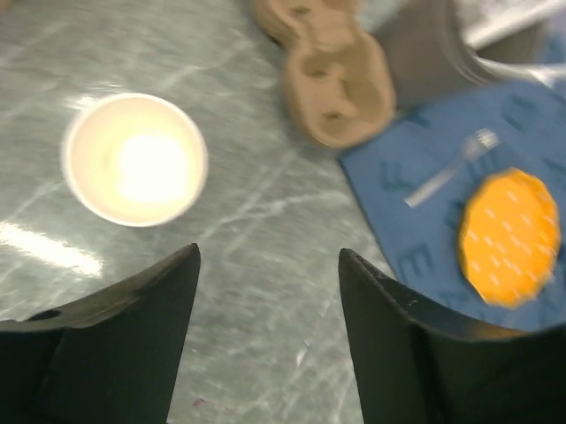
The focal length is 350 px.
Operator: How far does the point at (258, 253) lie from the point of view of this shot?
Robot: 38.7 cm
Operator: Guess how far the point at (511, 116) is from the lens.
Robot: 50.3 cm
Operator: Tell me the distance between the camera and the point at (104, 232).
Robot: 33.1 cm
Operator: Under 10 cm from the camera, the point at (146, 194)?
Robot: no
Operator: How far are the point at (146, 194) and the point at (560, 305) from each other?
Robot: 67.7 cm
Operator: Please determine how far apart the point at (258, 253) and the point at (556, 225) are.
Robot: 47.5 cm
